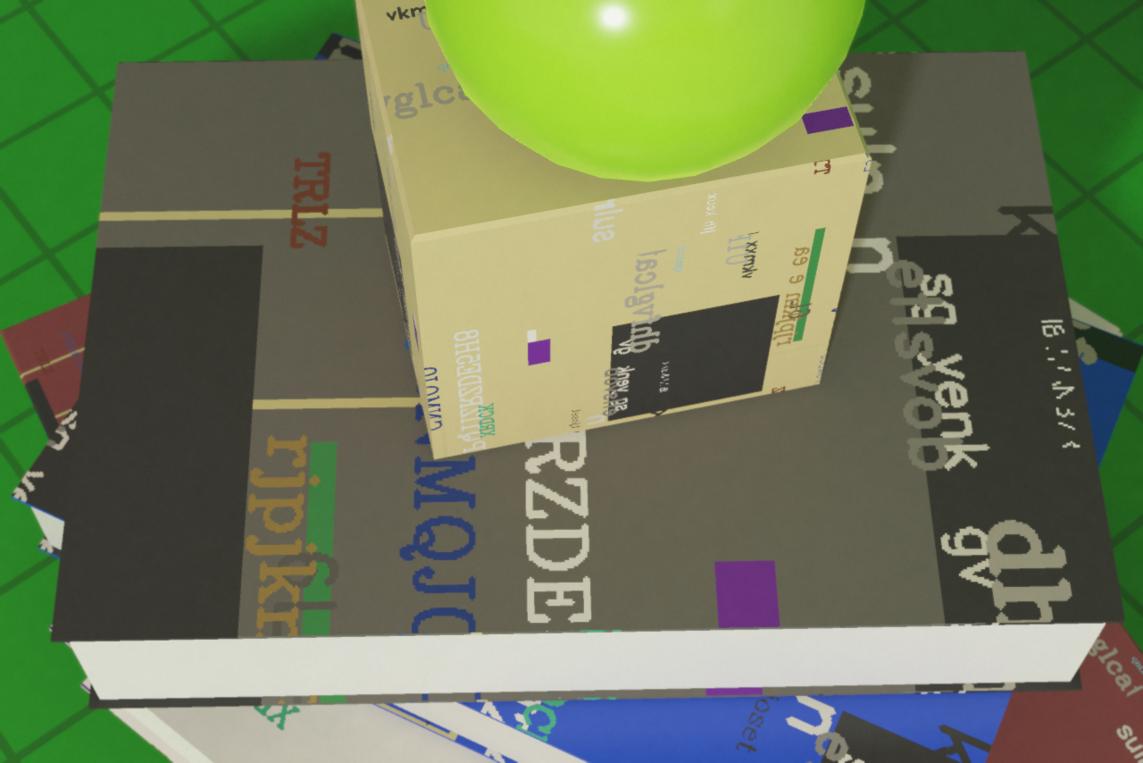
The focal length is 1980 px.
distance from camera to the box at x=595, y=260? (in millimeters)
304 mm.

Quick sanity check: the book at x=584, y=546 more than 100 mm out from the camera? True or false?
True

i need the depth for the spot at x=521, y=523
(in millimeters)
Maybe 342 mm.

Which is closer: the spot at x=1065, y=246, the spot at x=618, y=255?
It's the spot at x=618, y=255.

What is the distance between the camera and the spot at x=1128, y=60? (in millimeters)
Maybe 603 mm.

